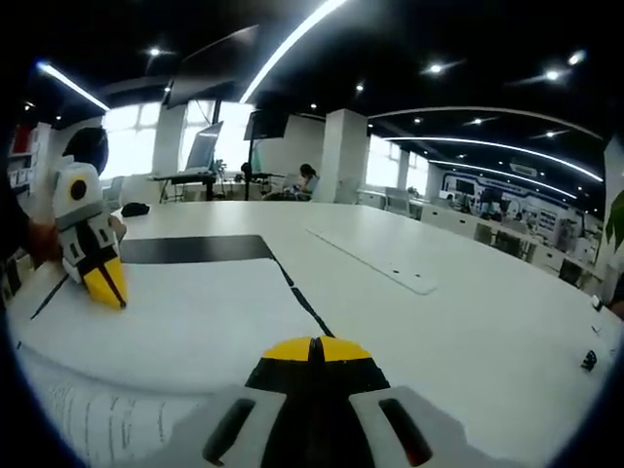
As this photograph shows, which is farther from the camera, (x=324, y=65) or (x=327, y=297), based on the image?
(x=324, y=65)

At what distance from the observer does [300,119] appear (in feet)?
14.541

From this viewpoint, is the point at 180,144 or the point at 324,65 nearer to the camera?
the point at 324,65

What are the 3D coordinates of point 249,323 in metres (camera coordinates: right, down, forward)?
(-0.052, 0.064, 0.146)

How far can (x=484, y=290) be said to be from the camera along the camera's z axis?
0.774 ft

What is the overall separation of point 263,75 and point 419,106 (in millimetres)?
3012

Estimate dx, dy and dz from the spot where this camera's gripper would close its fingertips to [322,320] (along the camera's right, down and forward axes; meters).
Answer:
(-0.006, 0.011, 0.037)

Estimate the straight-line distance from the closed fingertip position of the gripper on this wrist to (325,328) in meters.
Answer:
0.030

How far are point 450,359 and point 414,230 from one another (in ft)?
1.788

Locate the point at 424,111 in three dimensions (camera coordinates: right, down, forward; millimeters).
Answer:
(2273, -2716, 3262)

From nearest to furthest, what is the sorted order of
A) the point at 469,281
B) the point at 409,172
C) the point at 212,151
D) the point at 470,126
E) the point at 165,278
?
the point at 165,278 < the point at 469,281 < the point at 212,151 < the point at 470,126 < the point at 409,172

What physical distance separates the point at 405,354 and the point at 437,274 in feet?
0.668

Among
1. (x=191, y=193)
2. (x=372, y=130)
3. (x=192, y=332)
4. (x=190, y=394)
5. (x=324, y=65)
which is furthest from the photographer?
(x=372, y=130)

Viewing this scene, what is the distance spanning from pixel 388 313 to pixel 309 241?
0.724 feet

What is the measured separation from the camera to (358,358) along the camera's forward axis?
7.9cm

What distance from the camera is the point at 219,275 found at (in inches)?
8.32

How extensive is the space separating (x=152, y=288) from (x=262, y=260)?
0.145m

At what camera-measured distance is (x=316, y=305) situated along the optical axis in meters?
0.185

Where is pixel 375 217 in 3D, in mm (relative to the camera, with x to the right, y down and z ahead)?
(223, -86, 748)

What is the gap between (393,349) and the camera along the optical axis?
0.134 meters

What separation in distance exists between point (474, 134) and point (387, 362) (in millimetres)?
5462

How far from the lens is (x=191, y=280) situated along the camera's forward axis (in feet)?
0.619

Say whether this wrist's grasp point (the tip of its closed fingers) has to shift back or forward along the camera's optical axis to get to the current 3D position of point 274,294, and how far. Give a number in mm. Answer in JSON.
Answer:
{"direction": "forward", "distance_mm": 64}

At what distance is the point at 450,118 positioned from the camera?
10.282 feet

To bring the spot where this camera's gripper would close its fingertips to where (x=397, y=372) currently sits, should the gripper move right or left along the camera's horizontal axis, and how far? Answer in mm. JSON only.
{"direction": "right", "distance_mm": 44}

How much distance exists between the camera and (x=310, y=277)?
0.790 feet

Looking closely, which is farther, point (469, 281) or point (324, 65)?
point (324, 65)
